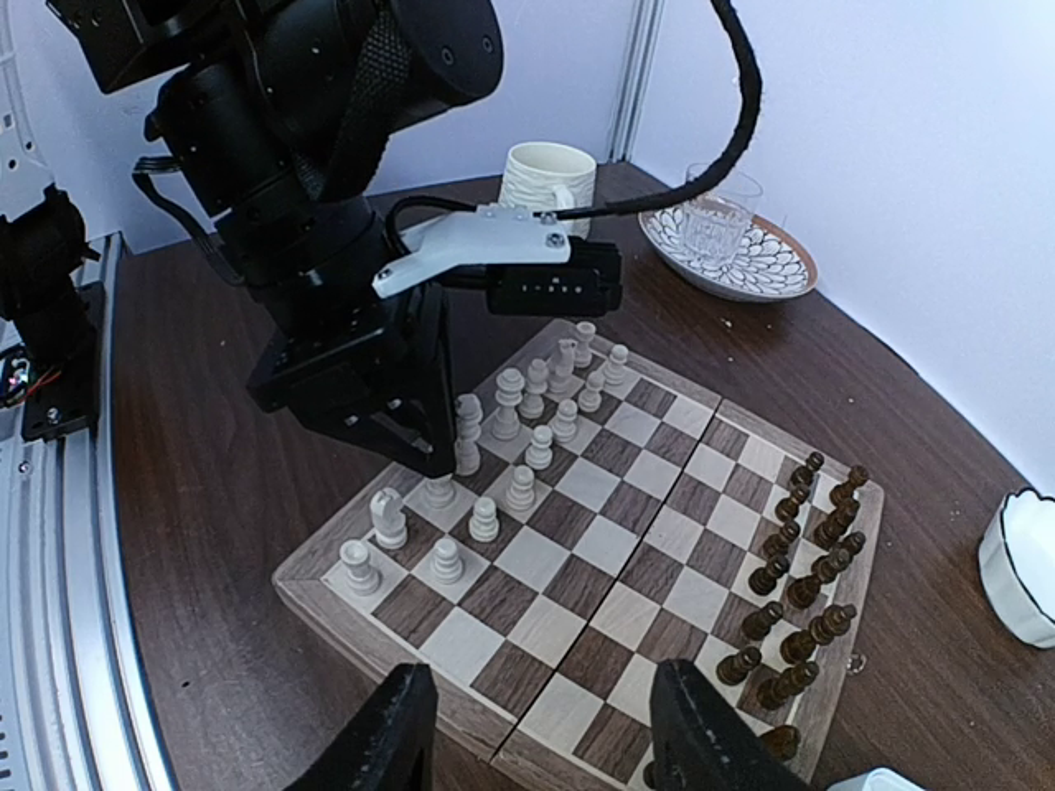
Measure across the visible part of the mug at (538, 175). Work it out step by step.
Real size ≈ 9.0 cm
Opposite edges: (504, 171), (594, 184)
Size in the image = √((594 − 504)² + (184 − 171)²) = 91 px
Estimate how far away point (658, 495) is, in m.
0.325
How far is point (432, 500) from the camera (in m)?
0.304
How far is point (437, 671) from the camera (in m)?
0.235
